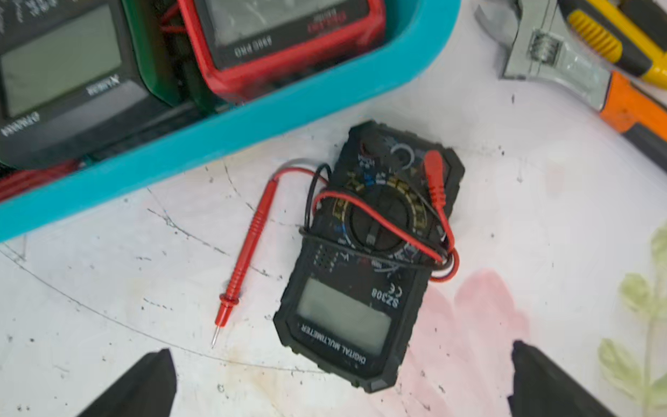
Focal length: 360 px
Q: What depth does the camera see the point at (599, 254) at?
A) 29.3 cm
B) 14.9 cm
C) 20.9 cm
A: C
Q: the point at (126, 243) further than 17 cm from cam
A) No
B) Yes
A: B
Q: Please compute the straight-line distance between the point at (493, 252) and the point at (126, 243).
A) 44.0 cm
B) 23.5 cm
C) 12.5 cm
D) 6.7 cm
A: B
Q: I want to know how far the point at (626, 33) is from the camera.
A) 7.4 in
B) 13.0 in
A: A
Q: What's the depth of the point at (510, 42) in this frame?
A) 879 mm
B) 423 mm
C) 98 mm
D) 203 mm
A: D
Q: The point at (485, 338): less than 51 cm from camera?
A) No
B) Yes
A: B
